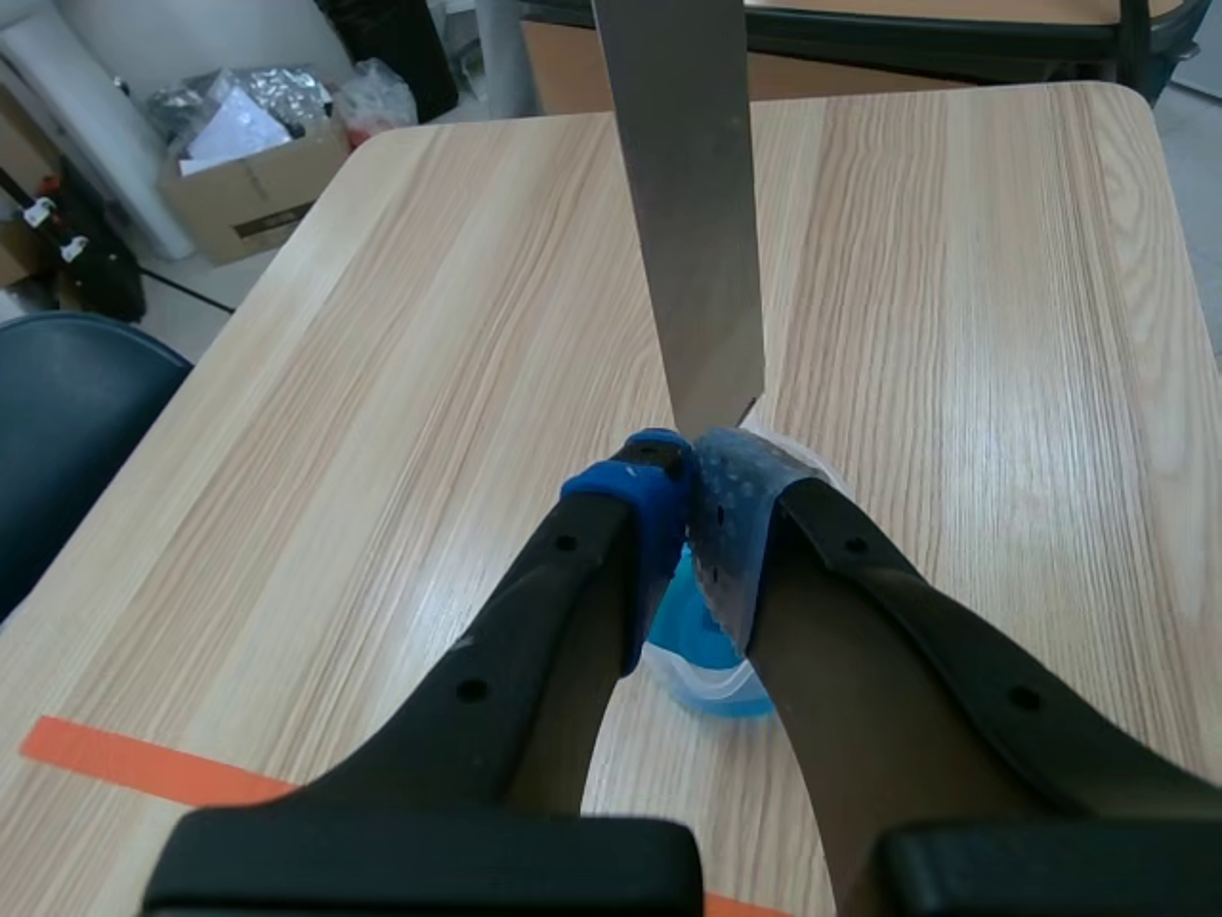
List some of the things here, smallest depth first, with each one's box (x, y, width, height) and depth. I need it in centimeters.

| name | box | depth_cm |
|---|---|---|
| clear plastic cup | [642, 428, 210, 290] | 23.3 |
| orange tape strip | [19, 716, 768, 201] | 35.4 |
| dark blue chair | [0, 313, 191, 308] | 48.3 |
| cardboard box | [0, 220, 55, 68] | 172.9 |
| cardboard box | [160, 120, 189, 144] | 189.2 |
| clear plastic bag | [145, 67, 187, 78] | 191.6 |
| clear plastic bag | [334, 59, 84, 90] | 194.5 |

